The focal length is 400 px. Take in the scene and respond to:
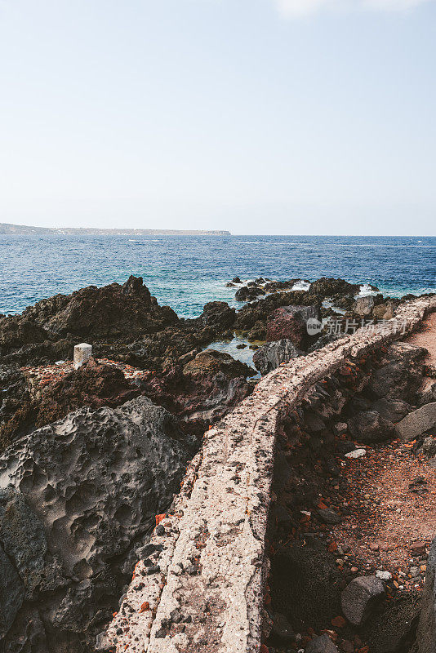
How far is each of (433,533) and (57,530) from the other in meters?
3.50

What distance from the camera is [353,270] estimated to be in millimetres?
47562

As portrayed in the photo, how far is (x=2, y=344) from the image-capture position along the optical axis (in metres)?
13.4

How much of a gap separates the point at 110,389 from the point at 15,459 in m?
2.01

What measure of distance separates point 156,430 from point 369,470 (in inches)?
117

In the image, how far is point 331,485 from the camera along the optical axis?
16.5 ft

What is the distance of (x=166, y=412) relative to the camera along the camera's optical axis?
4535mm

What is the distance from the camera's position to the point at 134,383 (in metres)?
6.66

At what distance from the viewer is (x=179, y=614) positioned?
8.33ft

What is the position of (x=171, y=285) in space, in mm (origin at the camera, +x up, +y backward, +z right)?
(3481, -33938, -3895)

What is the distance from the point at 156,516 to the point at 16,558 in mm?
1140

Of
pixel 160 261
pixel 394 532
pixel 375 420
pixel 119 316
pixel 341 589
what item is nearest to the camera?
pixel 341 589

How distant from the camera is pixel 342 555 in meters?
3.84

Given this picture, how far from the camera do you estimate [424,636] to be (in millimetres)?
2473

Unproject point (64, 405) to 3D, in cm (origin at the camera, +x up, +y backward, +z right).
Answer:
(-108, -553, -211)

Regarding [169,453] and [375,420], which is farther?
[375,420]

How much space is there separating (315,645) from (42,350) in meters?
12.0

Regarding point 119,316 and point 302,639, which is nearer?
point 302,639

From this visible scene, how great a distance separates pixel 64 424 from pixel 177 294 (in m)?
25.7

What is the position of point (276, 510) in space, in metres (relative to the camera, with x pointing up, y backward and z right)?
(-1.83, -3.99, 0.58)

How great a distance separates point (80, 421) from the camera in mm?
4078

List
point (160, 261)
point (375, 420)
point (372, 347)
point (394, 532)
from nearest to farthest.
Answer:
point (394, 532)
point (375, 420)
point (372, 347)
point (160, 261)

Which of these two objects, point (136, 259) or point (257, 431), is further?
point (136, 259)
